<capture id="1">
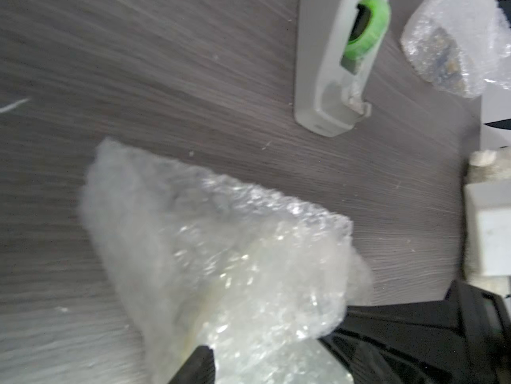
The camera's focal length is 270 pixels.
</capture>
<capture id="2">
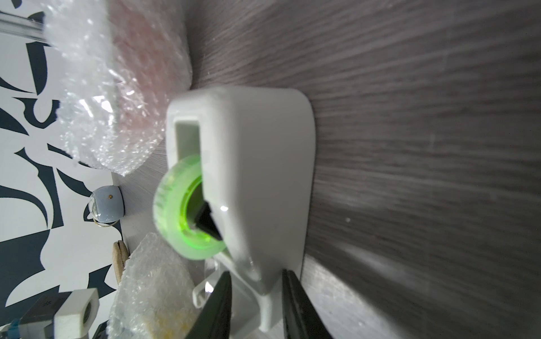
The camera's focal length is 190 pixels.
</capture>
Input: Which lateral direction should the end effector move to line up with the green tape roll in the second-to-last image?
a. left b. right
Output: b
